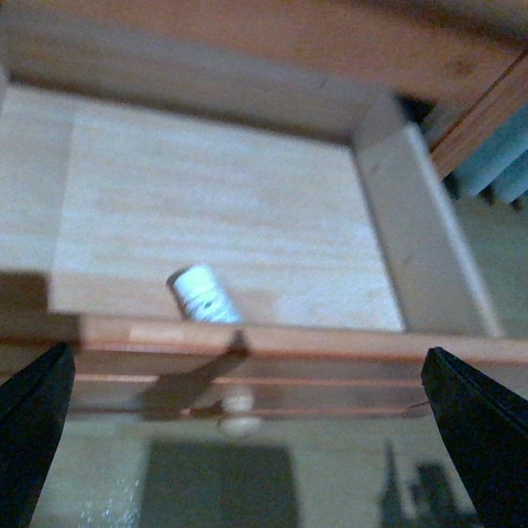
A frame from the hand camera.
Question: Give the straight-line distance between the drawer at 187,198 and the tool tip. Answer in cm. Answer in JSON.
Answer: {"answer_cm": 30.9}

